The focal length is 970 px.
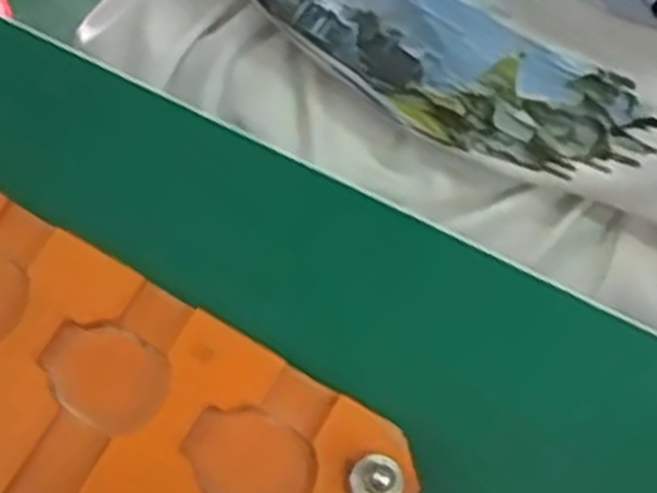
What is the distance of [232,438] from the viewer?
0.224 metres

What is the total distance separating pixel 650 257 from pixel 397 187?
0.298ft

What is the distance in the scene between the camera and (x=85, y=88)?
262 mm

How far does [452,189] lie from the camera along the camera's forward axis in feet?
1.192

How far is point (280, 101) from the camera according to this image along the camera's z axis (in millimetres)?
380

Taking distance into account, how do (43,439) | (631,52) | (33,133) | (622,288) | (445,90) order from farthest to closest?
(622,288), (445,90), (631,52), (33,133), (43,439)

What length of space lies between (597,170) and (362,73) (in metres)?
0.081

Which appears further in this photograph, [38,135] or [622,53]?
[622,53]

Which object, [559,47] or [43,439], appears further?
[559,47]

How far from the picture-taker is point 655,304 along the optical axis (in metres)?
0.362

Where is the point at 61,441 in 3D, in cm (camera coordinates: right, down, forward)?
(-6.3, 4.6, 22.1)

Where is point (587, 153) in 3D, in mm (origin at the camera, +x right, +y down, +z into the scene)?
(78, -28, 314)

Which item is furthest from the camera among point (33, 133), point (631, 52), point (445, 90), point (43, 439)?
point (445, 90)

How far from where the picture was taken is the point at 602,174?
0.316 m

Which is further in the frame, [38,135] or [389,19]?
[389,19]

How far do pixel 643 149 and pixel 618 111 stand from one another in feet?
0.045

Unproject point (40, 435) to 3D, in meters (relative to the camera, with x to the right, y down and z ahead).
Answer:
(-0.068, 0.044, 0.220)

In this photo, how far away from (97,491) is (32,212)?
0.237ft

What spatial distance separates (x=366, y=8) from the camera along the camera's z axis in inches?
12.63

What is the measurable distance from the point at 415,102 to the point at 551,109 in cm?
4.4

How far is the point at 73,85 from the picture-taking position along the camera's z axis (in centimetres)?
26.2

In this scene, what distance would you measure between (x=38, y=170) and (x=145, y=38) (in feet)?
0.513

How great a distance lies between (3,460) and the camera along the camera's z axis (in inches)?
8.53
